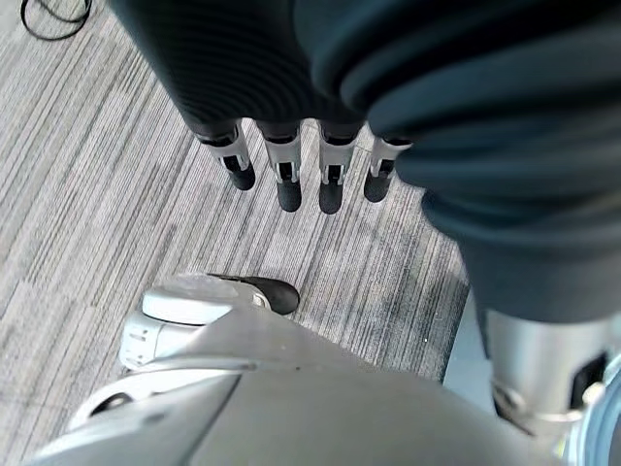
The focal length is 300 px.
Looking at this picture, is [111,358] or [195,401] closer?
[195,401]

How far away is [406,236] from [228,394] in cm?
55.7

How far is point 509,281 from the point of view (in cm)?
6.6

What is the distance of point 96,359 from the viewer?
512 mm

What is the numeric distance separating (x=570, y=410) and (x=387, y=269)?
0.526m

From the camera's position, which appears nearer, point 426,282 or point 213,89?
point 213,89

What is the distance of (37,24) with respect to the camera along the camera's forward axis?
0.551 metres

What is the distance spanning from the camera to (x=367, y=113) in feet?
0.216

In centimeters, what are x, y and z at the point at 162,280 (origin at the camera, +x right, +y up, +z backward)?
(-27.3, -5.1, -53.5)

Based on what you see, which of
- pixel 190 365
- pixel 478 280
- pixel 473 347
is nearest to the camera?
pixel 478 280

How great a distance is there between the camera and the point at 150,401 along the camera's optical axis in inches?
3.74

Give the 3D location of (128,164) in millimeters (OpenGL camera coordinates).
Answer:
(-342, 156, -549)

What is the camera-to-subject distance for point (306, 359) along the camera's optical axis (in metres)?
0.132

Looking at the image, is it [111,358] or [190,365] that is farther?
[111,358]

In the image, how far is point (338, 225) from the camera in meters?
0.586

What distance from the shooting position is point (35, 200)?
0.527 metres

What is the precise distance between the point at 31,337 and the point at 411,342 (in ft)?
2.189

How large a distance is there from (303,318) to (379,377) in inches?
18.66

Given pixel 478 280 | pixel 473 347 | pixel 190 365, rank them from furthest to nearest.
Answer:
pixel 473 347, pixel 190 365, pixel 478 280

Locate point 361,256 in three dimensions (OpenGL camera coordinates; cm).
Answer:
(8.5, -1.2, -58.8)

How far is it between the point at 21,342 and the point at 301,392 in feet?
2.125

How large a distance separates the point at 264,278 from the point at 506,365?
48.9 centimetres

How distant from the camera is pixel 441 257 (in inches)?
24.18
